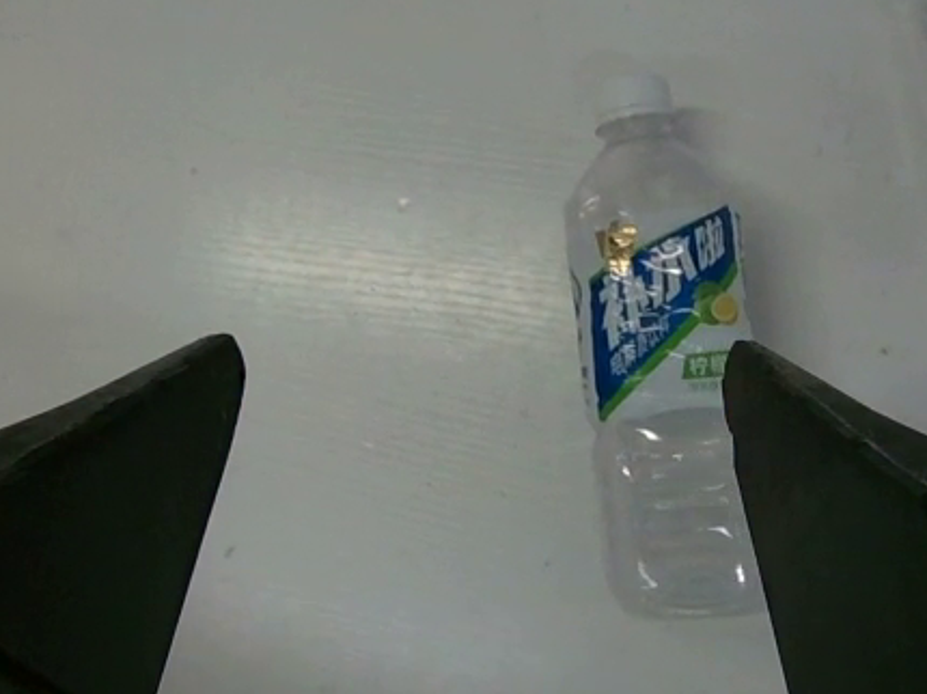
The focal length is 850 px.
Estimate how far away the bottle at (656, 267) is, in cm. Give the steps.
Physical span ≈ 19.6 cm
Endpoints: (637, 75), (691, 613)
Span in the image = √((691 - 637)² + (613 - 75)²) = 541 px
Depth = focal length × physical span / span in the image = 850 × 19.6 / 541 = 30.8 cm
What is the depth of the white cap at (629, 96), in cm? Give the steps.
Physical span ≈ 2.8 cm
Endpoints: (596, 103), (668, 89)
Span in the image = √((668 - 596)² + (103 - 89)²) = 73 px
Depth = focal length × physical span / span in the image = 850 × 2.8 / 73 = 32.6 cm
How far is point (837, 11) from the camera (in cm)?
34.6
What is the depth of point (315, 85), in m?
0.39
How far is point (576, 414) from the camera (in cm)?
35.2
